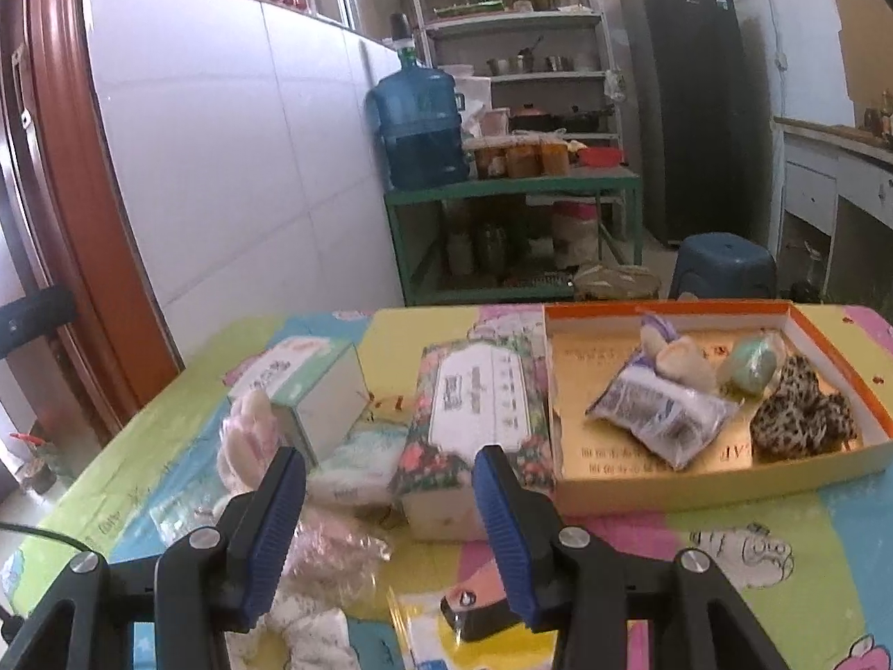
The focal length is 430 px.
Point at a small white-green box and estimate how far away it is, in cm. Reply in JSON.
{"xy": [314, 385], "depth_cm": 29.8}
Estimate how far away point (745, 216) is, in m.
1.67
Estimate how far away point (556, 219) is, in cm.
176.7
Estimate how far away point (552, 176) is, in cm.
115.9
